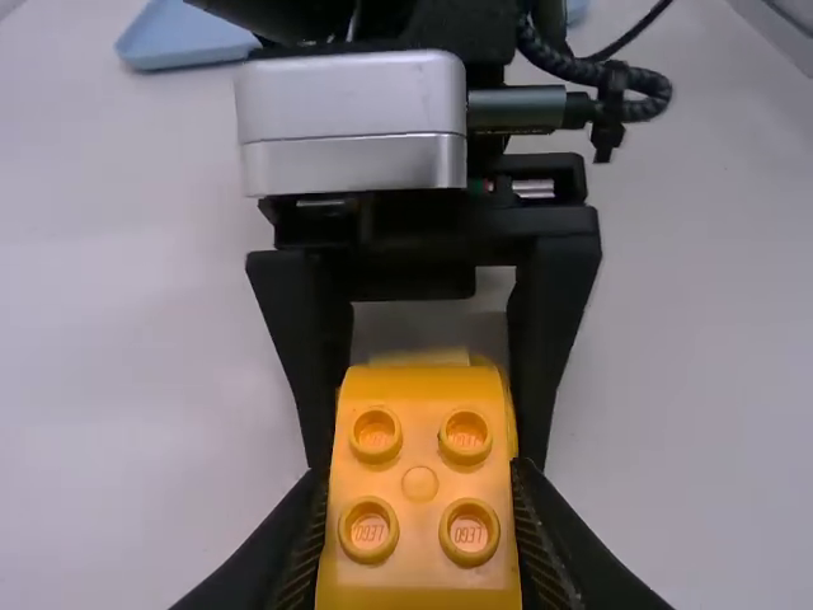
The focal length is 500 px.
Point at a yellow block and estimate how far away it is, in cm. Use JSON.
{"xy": [419, 536], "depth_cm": 8.0}
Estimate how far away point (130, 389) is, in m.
0.206
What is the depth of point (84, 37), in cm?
45.6
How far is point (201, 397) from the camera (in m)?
0.201
